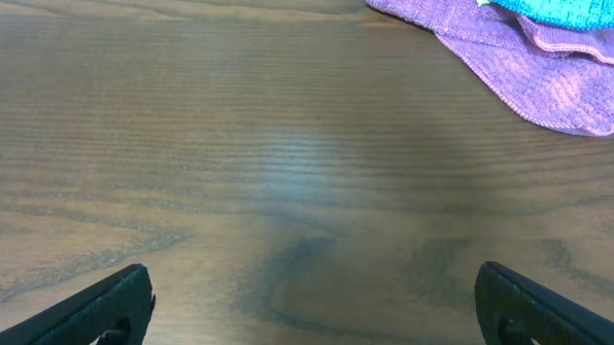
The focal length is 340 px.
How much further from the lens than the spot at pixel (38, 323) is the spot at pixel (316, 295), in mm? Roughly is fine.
111 millimeters
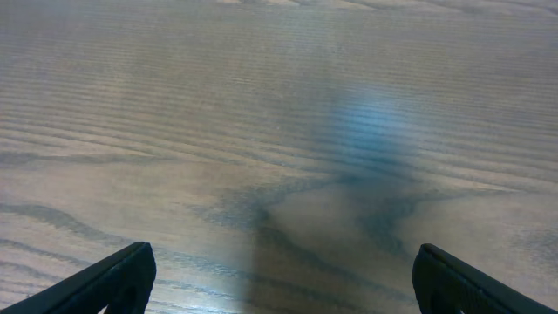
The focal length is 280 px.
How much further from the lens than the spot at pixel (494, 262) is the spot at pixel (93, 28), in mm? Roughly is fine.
107 millimeters
